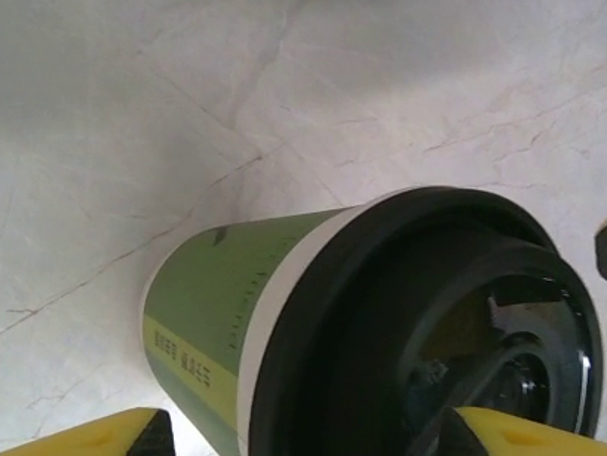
dist the black lid at <399, 351> to the cup at <208, 334> (inches)? 2.2
From where the camera sits, does the surface at <502, 122> lie nearer than the cup at <208, 334>? Return a boolean. false
If I'm looking through this camera, how far away is the black lid at <399, 351> (inches)? 3.7
Give me the depth of the surface at <539, 94>. (in inches) 12.6
Can you tell how far the surface at <2, 447> is from the camera (inches)? 7.0
Tell me the distance from the viewpoint to the surface at <474, 33>. (in inches) 11.4
